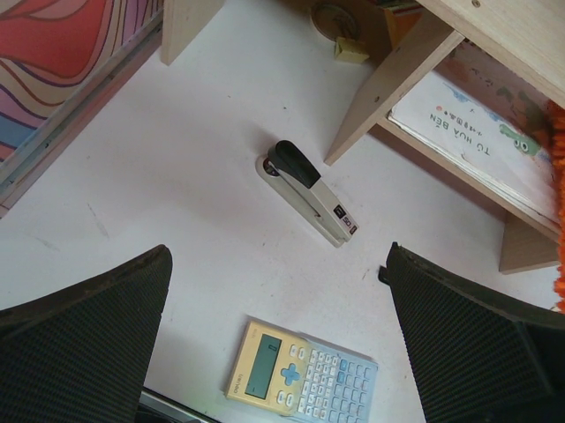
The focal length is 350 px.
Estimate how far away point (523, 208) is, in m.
0.403
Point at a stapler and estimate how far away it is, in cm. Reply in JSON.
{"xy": [285, 169], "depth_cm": 40.7}
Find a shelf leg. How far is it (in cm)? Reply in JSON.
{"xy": [433, 39], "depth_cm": 31.6}
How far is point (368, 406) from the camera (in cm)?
37.7
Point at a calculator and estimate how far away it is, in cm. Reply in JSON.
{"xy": [291, 374], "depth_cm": 35.9}
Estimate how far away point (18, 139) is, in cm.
39.4
